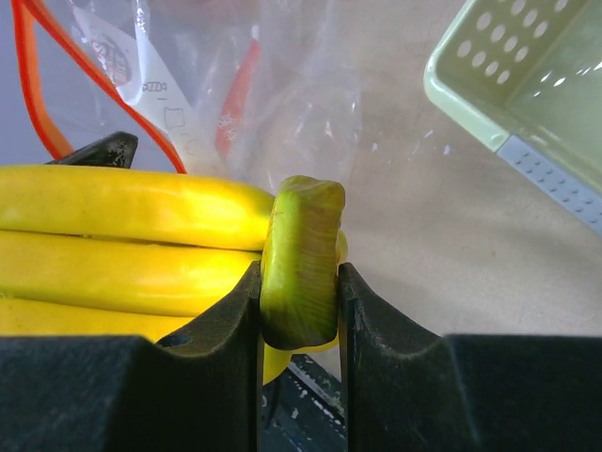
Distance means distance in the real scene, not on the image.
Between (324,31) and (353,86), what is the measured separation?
0.08m

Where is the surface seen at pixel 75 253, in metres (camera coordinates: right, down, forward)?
(-0.108, 0.011, 0.171)

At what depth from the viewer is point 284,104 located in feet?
1.43

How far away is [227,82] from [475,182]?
0.33m

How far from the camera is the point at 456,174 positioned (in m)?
0.27

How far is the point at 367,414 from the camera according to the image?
0.211 feet

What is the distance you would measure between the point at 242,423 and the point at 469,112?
6.69 inches

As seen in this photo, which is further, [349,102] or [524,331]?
[349,102]

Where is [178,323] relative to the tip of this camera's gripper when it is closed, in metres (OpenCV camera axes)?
(-0.057, 0.026, 0.016)

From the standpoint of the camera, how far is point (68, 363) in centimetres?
3.3

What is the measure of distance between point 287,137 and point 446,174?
8.25 inches

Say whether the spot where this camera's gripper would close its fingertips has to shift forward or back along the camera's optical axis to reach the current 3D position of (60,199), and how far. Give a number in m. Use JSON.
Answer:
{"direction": "forward", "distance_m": 0.019}

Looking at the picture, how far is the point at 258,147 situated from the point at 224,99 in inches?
2.84

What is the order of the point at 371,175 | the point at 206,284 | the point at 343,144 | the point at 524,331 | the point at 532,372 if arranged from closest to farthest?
the point at 532,372
the point at 206,284
the point at 524,331
the point at 371,175
the point at 343,144

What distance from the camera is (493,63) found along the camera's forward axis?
0.21m

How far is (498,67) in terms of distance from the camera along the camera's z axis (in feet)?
0.70

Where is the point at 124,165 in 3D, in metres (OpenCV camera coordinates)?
(-0.119, -0.043, 0.239)

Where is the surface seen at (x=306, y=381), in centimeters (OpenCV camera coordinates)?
(-0.1, 16.2, 39.5)

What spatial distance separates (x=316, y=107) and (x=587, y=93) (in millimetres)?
243

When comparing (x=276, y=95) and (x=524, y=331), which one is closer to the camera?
(x=524, y=331)

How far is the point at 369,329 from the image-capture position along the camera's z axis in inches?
3.21

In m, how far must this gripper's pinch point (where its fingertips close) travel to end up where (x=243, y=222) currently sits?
0.04

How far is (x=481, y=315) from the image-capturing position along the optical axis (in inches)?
10.07

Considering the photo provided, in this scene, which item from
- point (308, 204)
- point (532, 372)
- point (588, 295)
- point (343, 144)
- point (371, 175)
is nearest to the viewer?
point (532, 372)

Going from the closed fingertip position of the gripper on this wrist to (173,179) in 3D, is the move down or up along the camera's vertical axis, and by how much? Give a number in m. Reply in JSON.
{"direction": "up", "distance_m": 0.040}

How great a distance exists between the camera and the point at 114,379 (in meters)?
0.03
